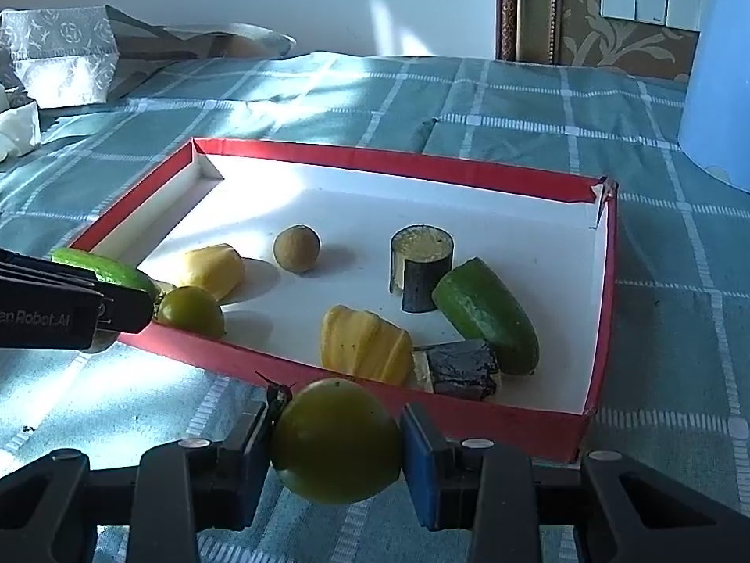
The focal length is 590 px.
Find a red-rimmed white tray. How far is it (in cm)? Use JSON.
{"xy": [545, 230], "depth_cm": 36.3}
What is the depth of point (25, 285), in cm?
14.4
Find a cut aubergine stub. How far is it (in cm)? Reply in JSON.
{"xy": [419, 247], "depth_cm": 31.0}
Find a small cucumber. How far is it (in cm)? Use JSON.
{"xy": [472, 296], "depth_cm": 28.3}
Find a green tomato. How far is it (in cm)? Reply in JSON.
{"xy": [333, 441], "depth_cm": 12.4}
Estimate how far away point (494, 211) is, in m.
0.380
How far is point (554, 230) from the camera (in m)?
0.362
